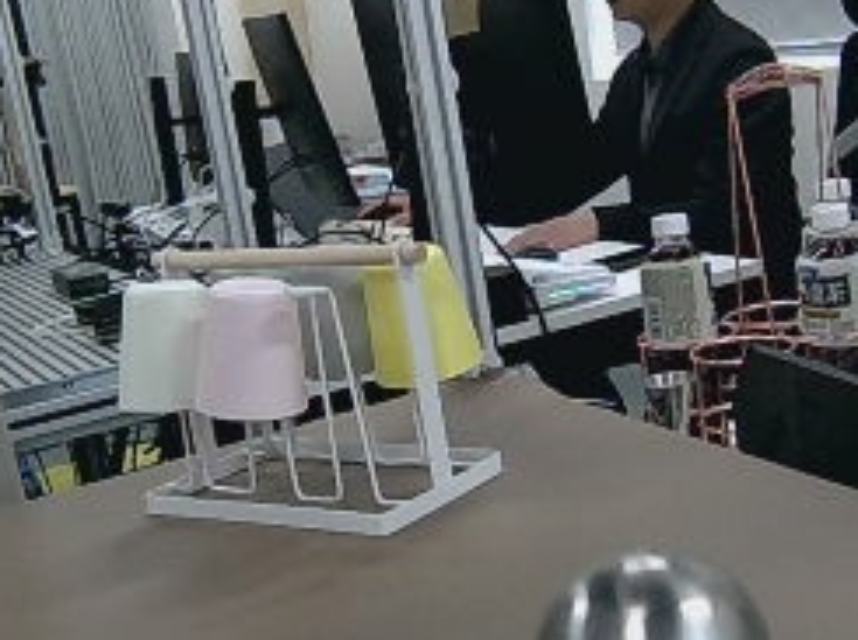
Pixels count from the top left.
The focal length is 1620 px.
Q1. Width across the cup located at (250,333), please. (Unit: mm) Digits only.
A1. 65

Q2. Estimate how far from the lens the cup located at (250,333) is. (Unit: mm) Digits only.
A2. 1062

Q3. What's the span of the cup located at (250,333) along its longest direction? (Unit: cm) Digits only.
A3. 9.3

